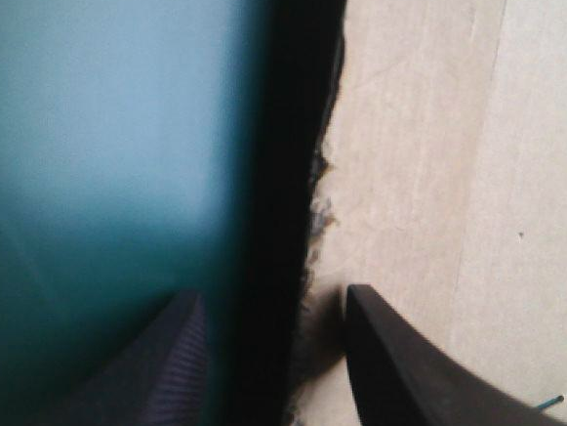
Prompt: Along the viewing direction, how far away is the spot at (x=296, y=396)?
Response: 130 mm.

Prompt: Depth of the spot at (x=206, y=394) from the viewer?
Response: 130 mm.

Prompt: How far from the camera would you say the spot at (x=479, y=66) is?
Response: 175 mm.

